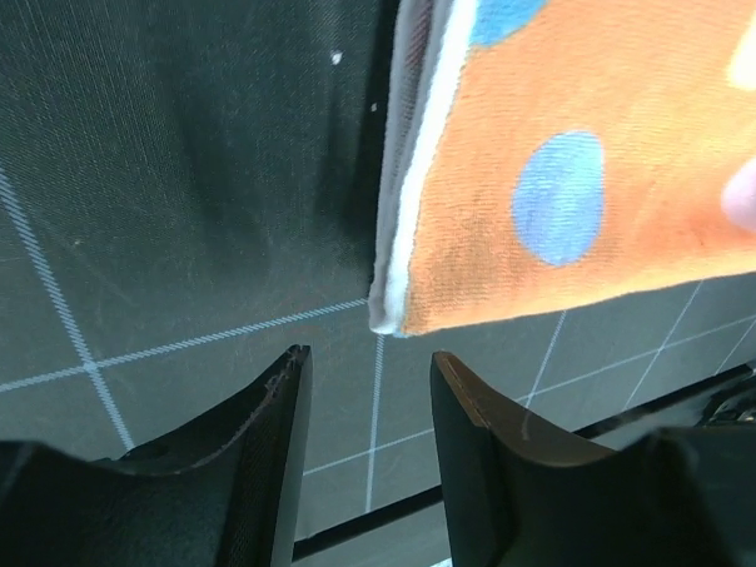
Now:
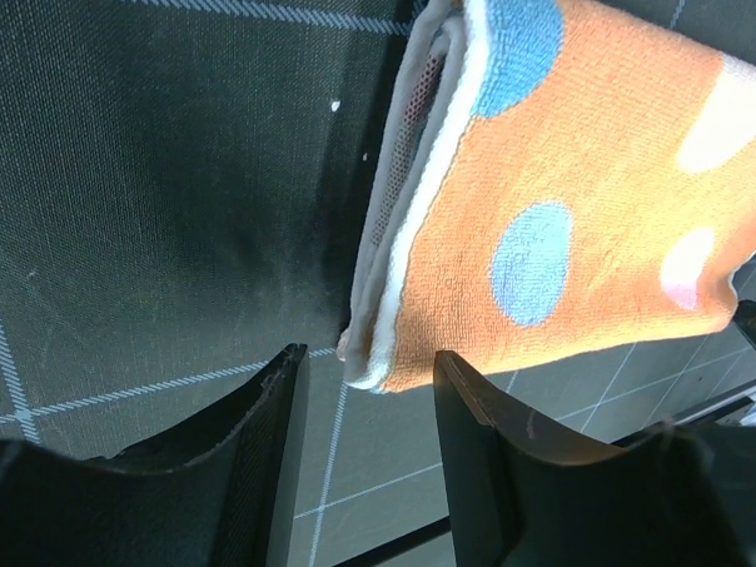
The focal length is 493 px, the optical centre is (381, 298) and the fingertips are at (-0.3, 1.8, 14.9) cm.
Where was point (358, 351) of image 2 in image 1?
[379, 298]
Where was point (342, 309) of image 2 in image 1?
[369, 261]
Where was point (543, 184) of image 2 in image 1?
[565, 113]
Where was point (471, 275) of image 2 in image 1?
[490, 214]
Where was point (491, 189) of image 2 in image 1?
[504, 123]
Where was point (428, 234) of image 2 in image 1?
[438, 175]
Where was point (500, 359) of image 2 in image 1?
[527, 301]
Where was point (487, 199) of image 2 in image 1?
[501, 134]
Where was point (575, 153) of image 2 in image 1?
[599, 77]
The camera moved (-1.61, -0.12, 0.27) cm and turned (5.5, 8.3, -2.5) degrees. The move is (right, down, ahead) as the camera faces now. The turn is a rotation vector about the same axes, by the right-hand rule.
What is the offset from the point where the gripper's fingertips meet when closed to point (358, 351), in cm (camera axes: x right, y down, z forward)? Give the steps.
Same point in image 1: (379, 298)
Lens distortion: small
Corrected for the turn = (379, 298) rotated by (-5.5, -8.3, 2.5) degrees = (306, 344)
Disparity in x = 306 - 358 = -52 px
Pixels from centre = 306 - 381 = -75 px
Depth = (focal length * move right - pixels from centre * move ahead) / disparity = (493 * (-1.61) - (-75) * 0.27) / (-52) = (-793.73 - (-20.25)) / (-52) = -773.48 / (-52) = 14.9 cm
Right of the camera = (x - centre x) * depth / focal length = (358 - 381) * 14.9 / 493 = -0.7 cm
Down from the camera = (y - centre y) * depth / focal length = (351 - 298) * 14.9 / 493 = 1.6 cm
Offset = (right, down, depth) - fingertips = (-0.7, 1.6, 14.9) - (-0.3, 1.8, 14.9) = (-0.4, -0.2, 0.0) cm
If I closed now, would that point be between the fingertips? yes
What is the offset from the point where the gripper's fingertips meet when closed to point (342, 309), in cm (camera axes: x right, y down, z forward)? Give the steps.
Same point in image 1: (369, 261)
Lens distortion: small
Corrected for the turn = (369, 261) rotated by (-5.5, -8.3, 2.5) degrees = (297, 306)
Disparity in x = 297 - 342 = -45 px
Pixels from centre = 297 - 381 = -84 px
Depth = (focal length * move right - pixels from centre * move ahead) / disparity = (493 * (-1.61) - (-84) * 0.27) / (-45) = (-793.73 - (-22.68)) / (-45) = -771.05 / (-45) = 17.1 cm
Right of the camera = (x - centre x) * depth / focal length = (342 - 381) * 17.1 / 493 = -1.4 cm
Down from the camera = (y - centre y) * depth / focal length = (309 - 298) * 17.1 / 493 = 0.4 cm
Offset = (right, down, depth) - fingertips = (-1.4, 0.4, 17.1) - (-0.3, 1.8, 14.9) = (-1.1, -1.4, 2.2) cm
If I closed now, would that point be between the fingertips? no
